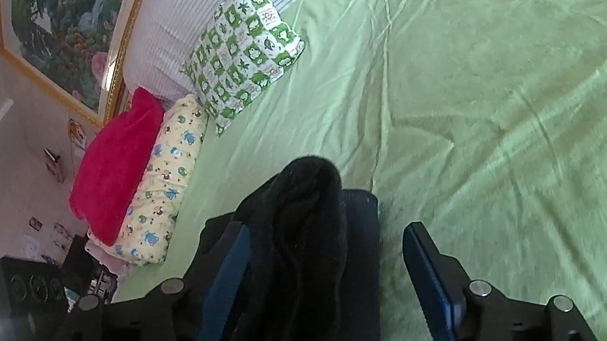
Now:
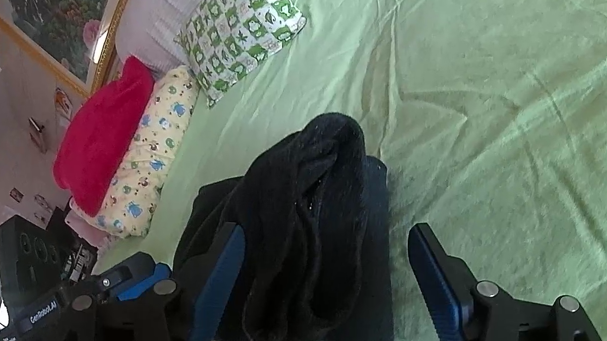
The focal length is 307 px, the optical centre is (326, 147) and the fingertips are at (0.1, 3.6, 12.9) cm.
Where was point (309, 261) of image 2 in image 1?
[292, 297]
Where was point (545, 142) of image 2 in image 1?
[530, 168]
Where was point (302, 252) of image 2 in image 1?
[286, 287]
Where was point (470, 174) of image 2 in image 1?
[455, 205]
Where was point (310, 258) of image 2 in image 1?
[293, 295]
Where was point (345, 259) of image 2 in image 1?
[323, 298]
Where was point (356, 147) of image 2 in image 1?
[333, 189]
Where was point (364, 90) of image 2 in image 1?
[359, 116]
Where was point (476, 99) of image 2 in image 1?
[463, 124]
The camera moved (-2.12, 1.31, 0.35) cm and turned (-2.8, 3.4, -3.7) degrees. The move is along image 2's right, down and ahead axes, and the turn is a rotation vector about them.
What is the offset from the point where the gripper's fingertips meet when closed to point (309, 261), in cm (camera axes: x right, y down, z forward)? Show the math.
Same point in image 1: (292, 297)
Lens distortion: too large to triangulate
Depth ≈ 13.6 cm
Right of the camera ≈ -0.8 cm
Down from the camera ≈ 5.3 cm
From the fingertips = (right, down, depth) − fingertips = (-0.8, 5.3, 13.6) − (0.1, 3.6, 12.9) = (-0.9, 1.7, 0.7) cm
If I closed now, would that point be between the fingertips? maybe
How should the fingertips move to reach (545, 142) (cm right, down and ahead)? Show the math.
Same point in image 1: (530, 168)
Lens distortion: too large to triangulate
Depth ≈ 13.0 cm
Right of the camera ≈ 11.5 cm
Down from the camera ≈ -0.3 cm
From the fingertips = (right, down, depth) − fingertips = (11.5, -0.3, 13.0) − (0.1, 3.6, 12.9) = (11.4, -3.9, 0.1) cm
If I closed now, would that point be between the fingertips? no
